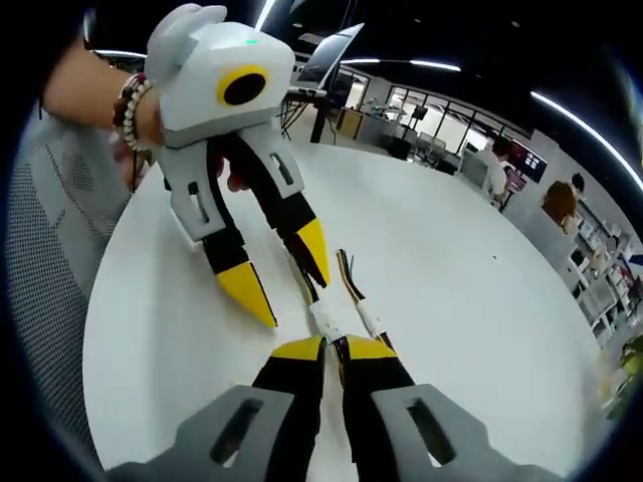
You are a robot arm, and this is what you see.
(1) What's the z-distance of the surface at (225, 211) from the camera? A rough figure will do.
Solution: Approx. 12 cm.
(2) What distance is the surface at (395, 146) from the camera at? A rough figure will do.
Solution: Approx. 427 cm.
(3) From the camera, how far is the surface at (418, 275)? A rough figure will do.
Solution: Approx. 23 cm.
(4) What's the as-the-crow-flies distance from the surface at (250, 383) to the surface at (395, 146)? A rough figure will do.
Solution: Approx. 500 cm.
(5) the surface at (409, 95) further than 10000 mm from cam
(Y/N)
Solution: N.
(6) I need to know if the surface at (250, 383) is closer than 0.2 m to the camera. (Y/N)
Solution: Y.
